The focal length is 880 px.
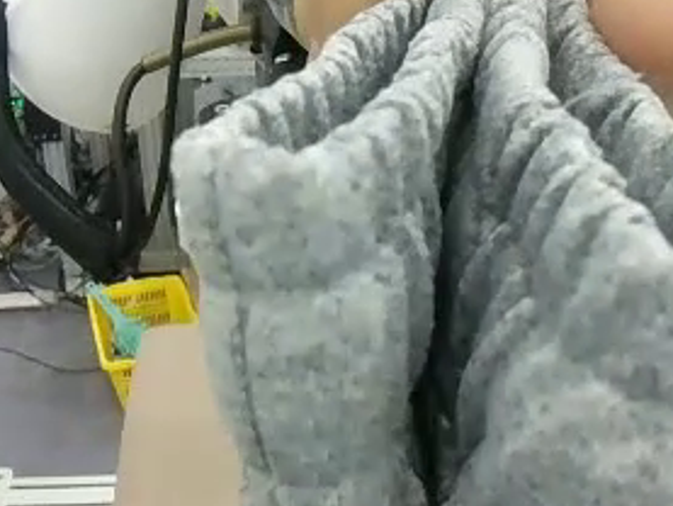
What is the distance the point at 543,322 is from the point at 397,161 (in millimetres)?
18

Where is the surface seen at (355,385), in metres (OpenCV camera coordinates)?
(0.002, 0.011, 0.075)

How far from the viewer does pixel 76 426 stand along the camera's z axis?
2.05 metres

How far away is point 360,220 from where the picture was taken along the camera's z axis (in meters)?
0.07

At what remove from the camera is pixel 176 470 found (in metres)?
0.72

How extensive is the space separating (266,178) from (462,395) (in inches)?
1.13

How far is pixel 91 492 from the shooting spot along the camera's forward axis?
34.97 inches

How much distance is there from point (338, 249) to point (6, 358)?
2413 mm

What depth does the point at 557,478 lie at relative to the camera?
6.8 centimetres

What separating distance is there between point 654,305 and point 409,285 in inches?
0.87

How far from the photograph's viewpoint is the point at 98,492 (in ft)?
2.91

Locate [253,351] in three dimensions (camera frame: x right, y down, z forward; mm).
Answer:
(-7, 8, 75)

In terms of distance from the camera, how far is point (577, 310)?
0.07m

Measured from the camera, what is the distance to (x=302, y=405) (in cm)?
7.6

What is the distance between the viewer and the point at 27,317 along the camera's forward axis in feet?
8.05

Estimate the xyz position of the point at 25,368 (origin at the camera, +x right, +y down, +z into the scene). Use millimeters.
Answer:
(-835, 300, 2248)
